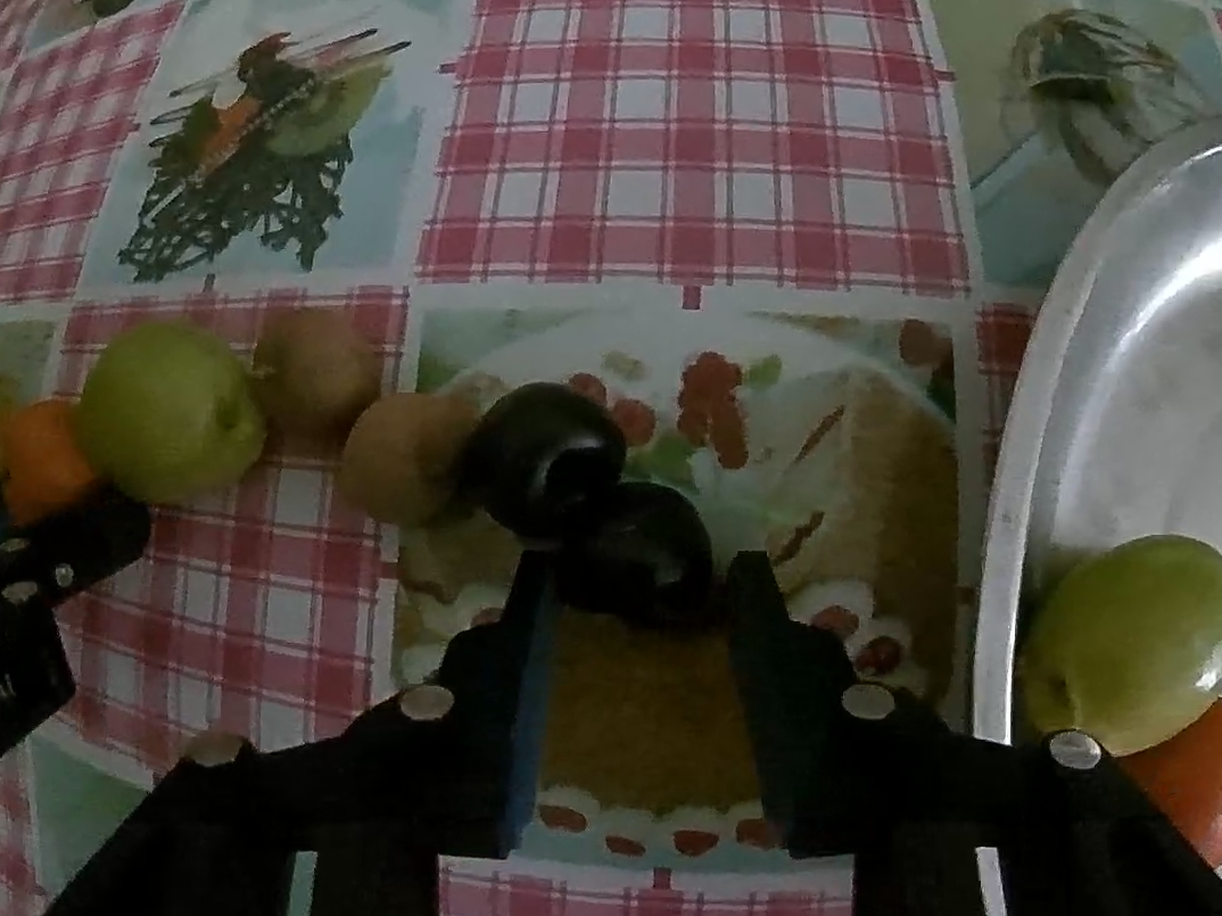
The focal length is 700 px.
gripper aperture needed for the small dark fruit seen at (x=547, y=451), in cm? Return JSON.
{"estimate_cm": 2.5}
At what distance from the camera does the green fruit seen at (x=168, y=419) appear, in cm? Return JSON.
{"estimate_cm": 11.3}
